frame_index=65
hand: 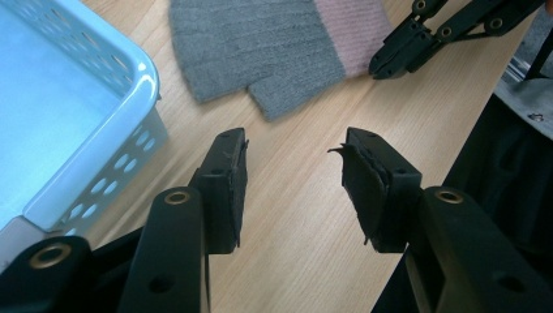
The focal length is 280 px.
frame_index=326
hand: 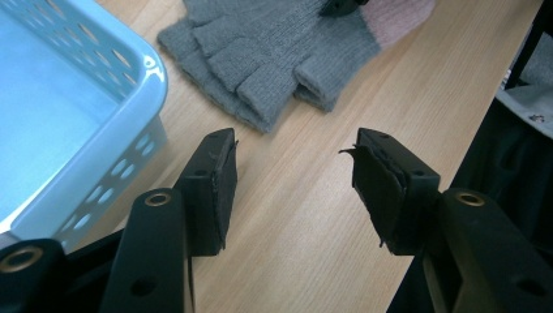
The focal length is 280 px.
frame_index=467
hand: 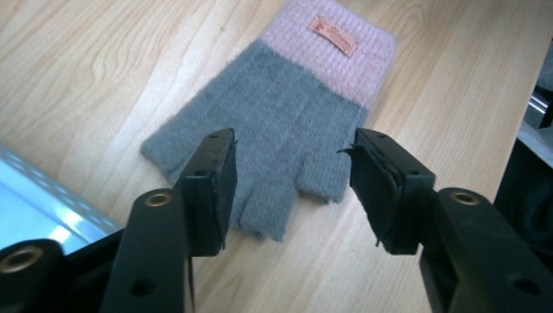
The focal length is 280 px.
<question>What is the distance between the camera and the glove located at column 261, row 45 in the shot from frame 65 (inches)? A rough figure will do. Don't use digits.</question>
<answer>eight inches</answer>
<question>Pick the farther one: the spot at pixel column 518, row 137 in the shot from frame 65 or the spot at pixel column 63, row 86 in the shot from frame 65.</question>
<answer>the spot at pixel column 518, row 137 in the shot from frame 65</answer>
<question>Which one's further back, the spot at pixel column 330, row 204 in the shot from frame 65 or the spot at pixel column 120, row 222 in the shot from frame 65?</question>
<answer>the spot at pixel column 330, row 204 in the shot from frame 65</answer>
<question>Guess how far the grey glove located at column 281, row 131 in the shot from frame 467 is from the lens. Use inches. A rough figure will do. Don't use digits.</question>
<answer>seven inches</answer>
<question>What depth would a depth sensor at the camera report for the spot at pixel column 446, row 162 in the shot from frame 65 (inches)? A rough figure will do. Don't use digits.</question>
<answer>eight inches</answer>
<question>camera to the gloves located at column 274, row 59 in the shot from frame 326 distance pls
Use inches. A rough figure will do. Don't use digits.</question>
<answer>seven inches</answer>
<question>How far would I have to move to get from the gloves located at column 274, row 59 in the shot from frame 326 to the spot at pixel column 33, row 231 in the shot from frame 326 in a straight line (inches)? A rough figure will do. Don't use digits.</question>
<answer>six inches</answer>
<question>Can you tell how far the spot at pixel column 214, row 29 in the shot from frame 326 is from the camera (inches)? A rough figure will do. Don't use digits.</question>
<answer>seven inches</answer>
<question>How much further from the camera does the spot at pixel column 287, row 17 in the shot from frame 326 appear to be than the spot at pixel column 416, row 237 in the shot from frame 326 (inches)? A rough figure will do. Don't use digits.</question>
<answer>four inches</answer>
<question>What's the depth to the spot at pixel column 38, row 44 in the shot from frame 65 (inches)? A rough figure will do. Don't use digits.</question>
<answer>seven inches</answer>
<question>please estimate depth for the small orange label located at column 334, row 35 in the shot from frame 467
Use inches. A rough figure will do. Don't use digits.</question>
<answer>seven inches</answer>
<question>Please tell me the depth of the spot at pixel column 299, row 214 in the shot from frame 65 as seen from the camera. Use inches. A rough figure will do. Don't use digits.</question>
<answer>seven inches</answer>
